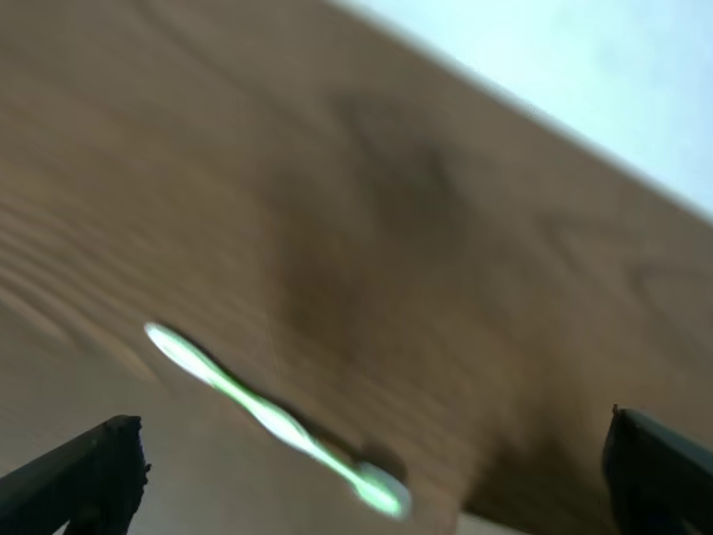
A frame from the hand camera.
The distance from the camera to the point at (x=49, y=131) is 0.33 m.
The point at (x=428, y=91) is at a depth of 0.42 m.
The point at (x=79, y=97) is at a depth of 0.34 m.
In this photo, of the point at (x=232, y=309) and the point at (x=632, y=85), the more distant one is the point at (x=632, y=85).
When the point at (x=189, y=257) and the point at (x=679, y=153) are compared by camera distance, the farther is the point at (x=679, y=153).
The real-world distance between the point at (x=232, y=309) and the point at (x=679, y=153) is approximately 0.39 m.
